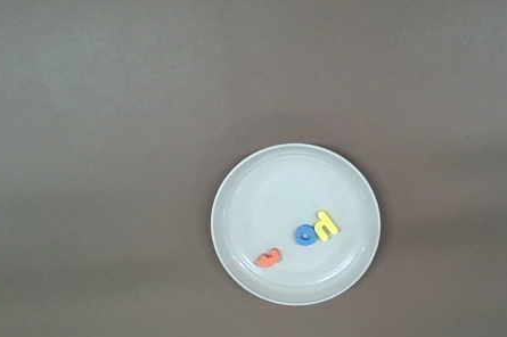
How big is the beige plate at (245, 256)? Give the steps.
Real size ≈ 19.9 cm
Edge pixels: (211, 224), (381, 224)
Apparent size = 381 - 211 = 170 px
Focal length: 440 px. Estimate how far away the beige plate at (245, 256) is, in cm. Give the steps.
Depth = focal length · real size / apparent size = 440 · 19.9 / 170 = 51.5 cm
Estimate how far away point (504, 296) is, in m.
0.561
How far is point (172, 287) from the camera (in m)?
0.563
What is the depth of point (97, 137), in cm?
51.6
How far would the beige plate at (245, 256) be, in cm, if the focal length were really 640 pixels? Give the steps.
Depth = focal length · real size / apparent size = 640 · 19.9 / 170 = 74.9 cm
